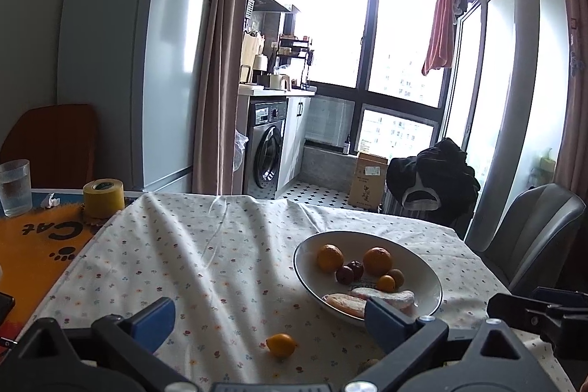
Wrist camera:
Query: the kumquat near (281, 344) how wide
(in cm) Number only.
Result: 2.8
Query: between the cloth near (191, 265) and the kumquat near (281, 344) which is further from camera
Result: cloth
